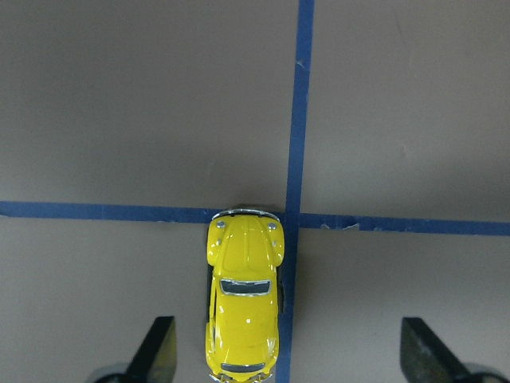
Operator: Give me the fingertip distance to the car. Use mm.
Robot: The fingertips are 69 millimetres from the car.
